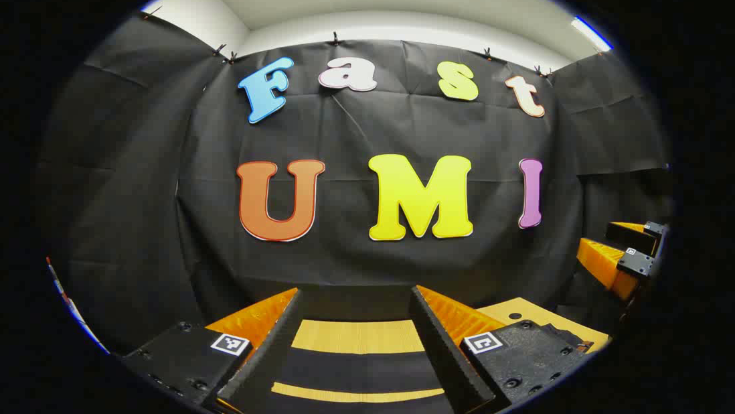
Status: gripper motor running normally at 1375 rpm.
1. i need the depth for point [266, 318]
[cm]
The camera is 9.4 cm from point [266, 318].
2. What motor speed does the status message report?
The status message reports a motor speed of 1375 rpm.
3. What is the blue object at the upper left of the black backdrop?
A letter F
4. how much further back is point [327, 352] compared to point [270, 321]
[cm]
36.6 cm more distance.
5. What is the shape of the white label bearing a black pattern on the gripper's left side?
Roughly square
6. What's farther from the viewpoint: point [243, 75] or the spot located at [357, 336]?
Point [243, 75].
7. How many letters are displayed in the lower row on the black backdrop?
There are three letters in the lower row.
8. Distance from the spot located at [357, 336] to point [492, 76] (cm)?
Roughly 135.5 cm in a straight line.
